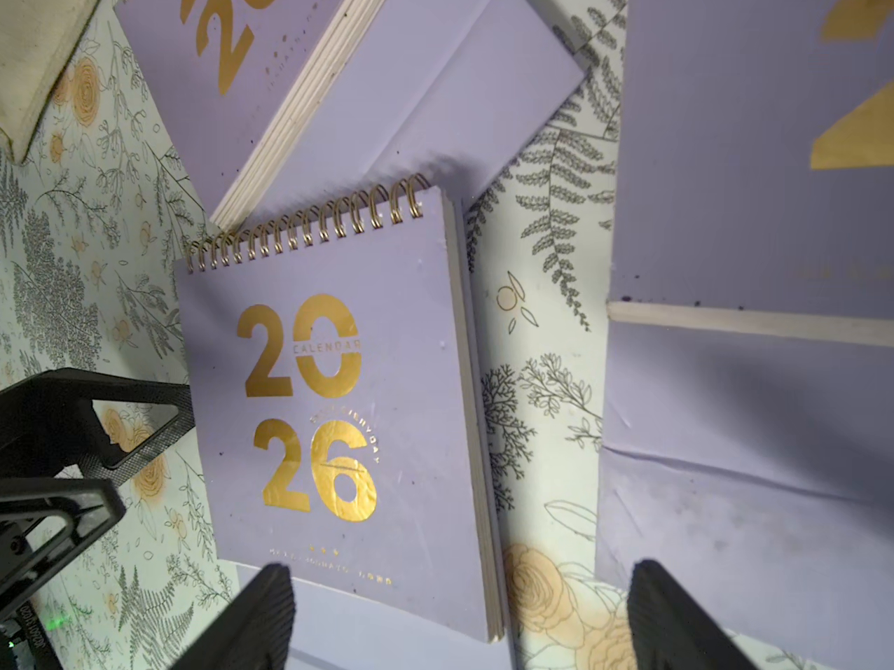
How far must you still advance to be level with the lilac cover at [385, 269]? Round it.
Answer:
That'd be 0.09 m.
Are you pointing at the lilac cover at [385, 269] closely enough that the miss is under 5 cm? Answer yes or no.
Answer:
Yes.
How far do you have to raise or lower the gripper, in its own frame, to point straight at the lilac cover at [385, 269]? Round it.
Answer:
It's 0.03 m up.
